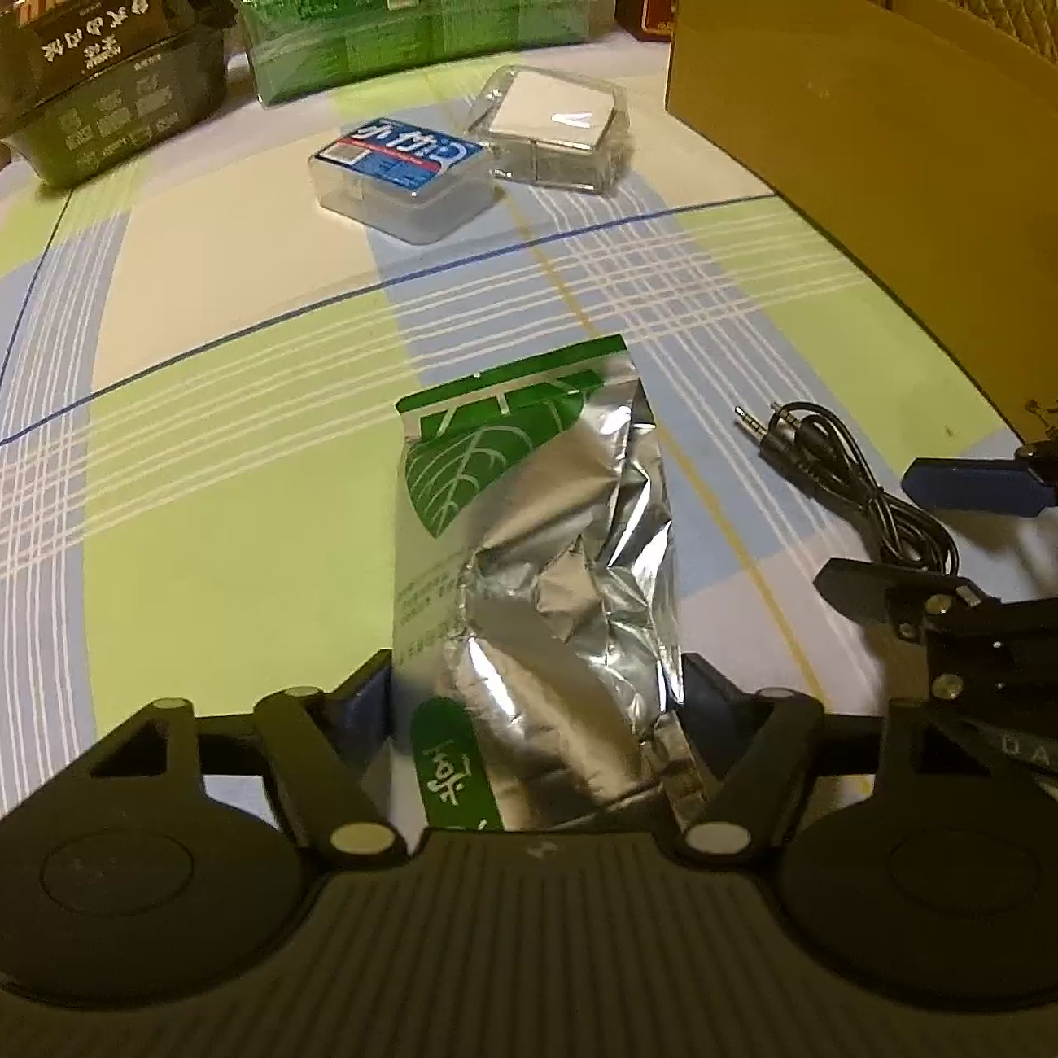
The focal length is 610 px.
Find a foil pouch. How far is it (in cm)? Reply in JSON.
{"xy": [536, 630], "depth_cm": 12.8}
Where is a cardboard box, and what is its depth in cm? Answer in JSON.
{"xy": [1011, 211], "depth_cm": 15.9}
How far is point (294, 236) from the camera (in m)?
0.26
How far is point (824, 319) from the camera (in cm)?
23.7
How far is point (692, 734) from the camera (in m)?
0.12
